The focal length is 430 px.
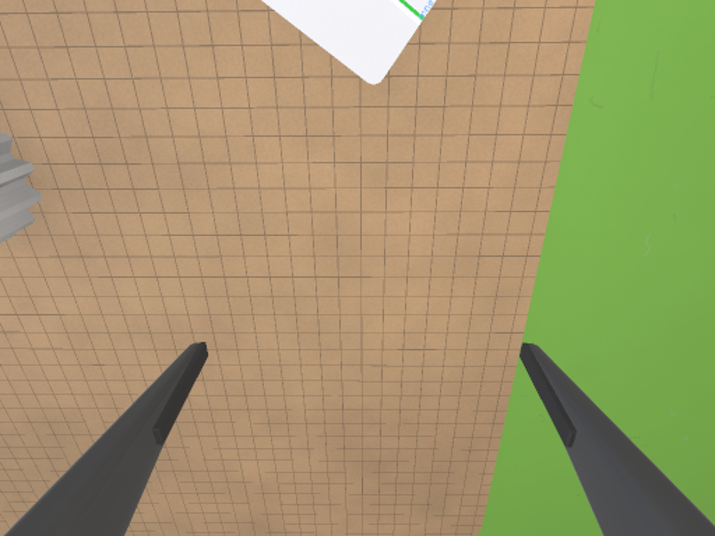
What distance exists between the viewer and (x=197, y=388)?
0.18m

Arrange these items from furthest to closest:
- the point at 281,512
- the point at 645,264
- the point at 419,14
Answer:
the point at 281,512 > the point at 645,264 > the point at 419,14

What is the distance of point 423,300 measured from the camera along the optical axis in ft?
0.52

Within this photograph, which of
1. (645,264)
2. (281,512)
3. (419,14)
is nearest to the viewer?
(419,14)

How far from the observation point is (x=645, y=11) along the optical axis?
115 millimetres

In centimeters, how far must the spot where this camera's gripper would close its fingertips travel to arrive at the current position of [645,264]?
10.6

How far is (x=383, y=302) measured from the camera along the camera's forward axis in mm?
159

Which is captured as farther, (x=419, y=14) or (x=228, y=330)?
(x=228, y=330)

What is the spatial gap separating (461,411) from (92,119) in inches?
6.83

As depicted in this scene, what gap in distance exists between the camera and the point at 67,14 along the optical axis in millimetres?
117

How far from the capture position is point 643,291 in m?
0.16

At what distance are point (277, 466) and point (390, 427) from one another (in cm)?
5.9

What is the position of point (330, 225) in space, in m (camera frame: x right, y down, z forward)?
(-0.009, -0.014, 0.145)

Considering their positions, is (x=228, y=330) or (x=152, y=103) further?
(x=228, y=330)

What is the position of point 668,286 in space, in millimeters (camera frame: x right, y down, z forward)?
(113, 7, 155)

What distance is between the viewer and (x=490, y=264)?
0.15 meters

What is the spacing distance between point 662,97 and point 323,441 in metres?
0.18

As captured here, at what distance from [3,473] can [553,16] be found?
11.68 inches

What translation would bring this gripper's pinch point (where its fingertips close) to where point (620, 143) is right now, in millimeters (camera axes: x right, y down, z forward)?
(79, -62, 5)

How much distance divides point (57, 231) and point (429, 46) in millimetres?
135

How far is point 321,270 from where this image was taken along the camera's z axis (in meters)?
0.15

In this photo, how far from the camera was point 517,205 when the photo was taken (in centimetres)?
14.1

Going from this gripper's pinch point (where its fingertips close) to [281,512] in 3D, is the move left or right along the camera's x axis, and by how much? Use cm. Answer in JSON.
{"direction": "left", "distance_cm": 4.1}

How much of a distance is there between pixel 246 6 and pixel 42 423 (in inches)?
7.67

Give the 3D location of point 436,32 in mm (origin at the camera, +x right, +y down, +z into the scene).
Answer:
(22, -65, 117)
